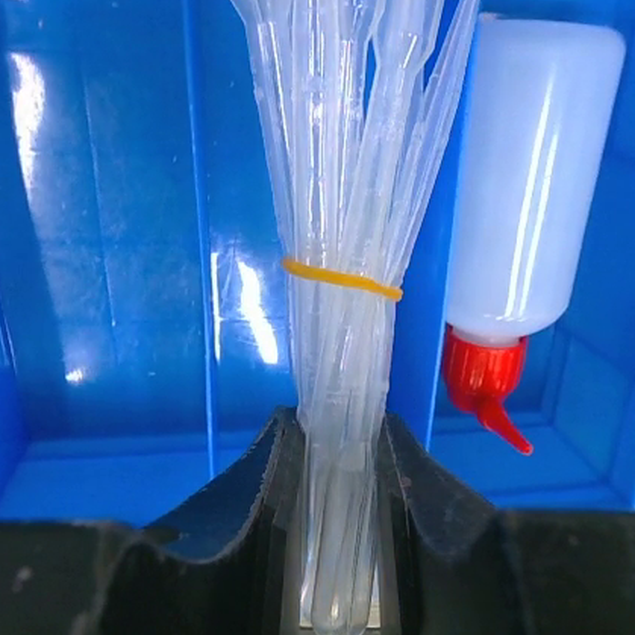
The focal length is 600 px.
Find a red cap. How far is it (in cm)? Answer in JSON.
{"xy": [482, 376], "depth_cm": 23.9}
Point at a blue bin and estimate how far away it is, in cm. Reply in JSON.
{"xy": [75, 282], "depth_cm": 23.6}
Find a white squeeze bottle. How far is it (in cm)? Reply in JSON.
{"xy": [543, 75], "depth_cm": 18.3}
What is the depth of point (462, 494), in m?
0.091
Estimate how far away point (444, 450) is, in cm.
26.9
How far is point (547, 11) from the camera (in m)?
0.194
